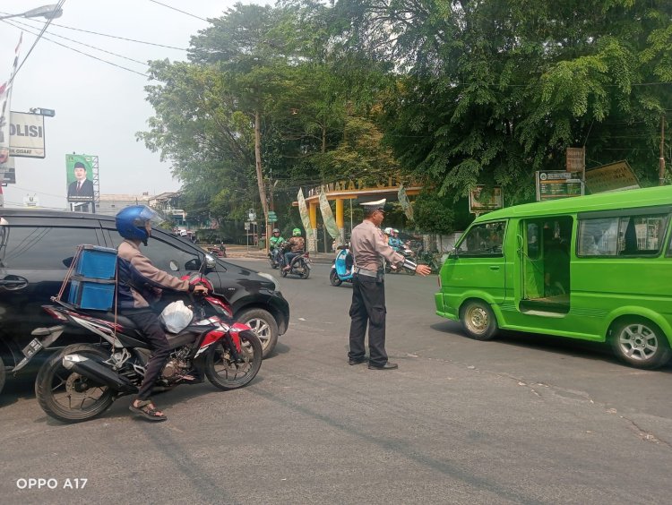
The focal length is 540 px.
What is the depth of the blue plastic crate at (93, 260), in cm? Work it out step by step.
Opposite edges: (75, 264), (116, 264)
True span ≈ 35.4 cm
Apparent span = 116 − 75 = 41 px
Depth = focal length × true span ÷ apparent span = 540 × 35.4 ÷ 41 = 466.2 cm
